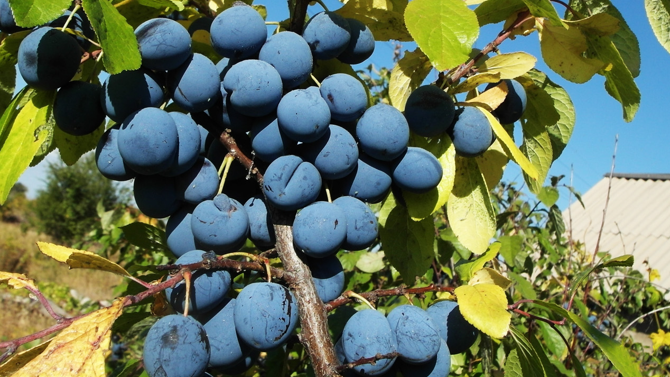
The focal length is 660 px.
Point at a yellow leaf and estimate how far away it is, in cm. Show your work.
Location: (471, 207)
Endpoints: (462, 157), (478, 254)
Span in pixels = √((478 − 462)² + (254 − 157)²) = 98 px
Physical span ≈ 4.7 cm
Depth = focal length × physical span / span in pixels = 660 × 4.7 / 98 = 31.7 cm
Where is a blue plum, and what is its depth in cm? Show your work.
Location: (264, 315)
Endpoints: (264, 349), (266, 283)
Span in pixels = √((266 − 264)² + (349 − 283)²) = 66 px
Physical span ≈ 2.5 cm
Depth = focal length × physical span / span in pixels = 660 × 2.5 / 66 = 25.0 cm
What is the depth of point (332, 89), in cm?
27.3
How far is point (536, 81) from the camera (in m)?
0.337
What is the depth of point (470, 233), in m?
0.308
